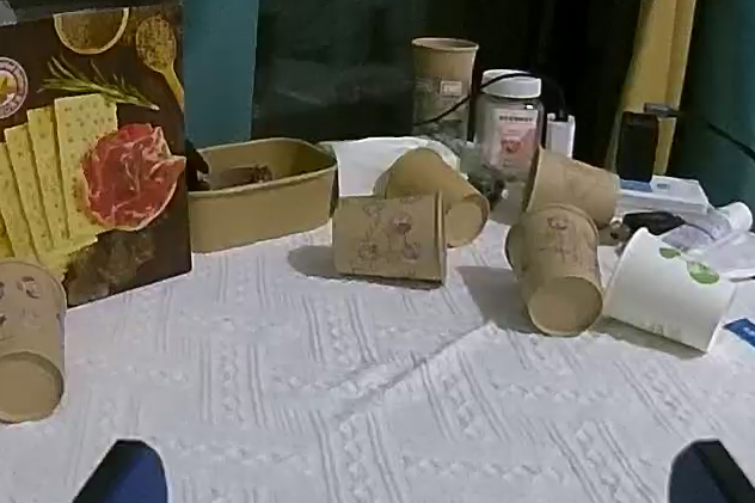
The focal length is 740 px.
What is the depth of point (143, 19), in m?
0.47
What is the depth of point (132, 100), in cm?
48.9
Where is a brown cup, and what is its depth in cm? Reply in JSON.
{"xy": [419, 171], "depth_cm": 65.0}
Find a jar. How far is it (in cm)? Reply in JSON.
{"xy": [505, 100], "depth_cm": 77.5}
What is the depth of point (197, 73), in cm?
62.8
